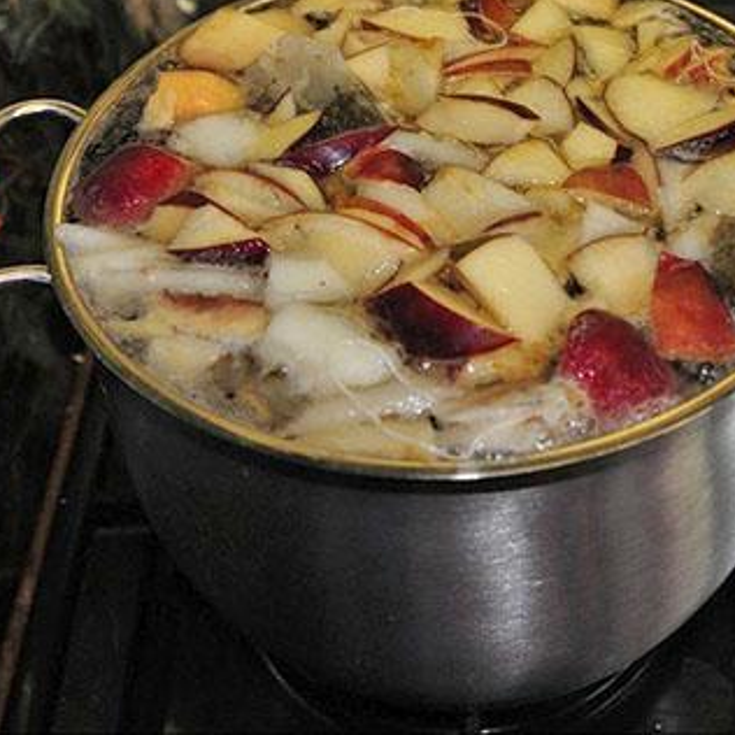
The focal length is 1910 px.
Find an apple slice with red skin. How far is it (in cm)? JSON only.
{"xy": [436, 322], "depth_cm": 66.0}
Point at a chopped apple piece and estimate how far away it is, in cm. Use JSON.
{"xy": [343, 247], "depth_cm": 69.3}
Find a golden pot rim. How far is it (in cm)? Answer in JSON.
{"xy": [429, 466], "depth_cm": 61.1}
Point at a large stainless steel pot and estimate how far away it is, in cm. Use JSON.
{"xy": [468, 531], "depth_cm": 63.9}
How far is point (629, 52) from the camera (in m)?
0.798
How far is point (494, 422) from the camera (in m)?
0.632
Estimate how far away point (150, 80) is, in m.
0.759
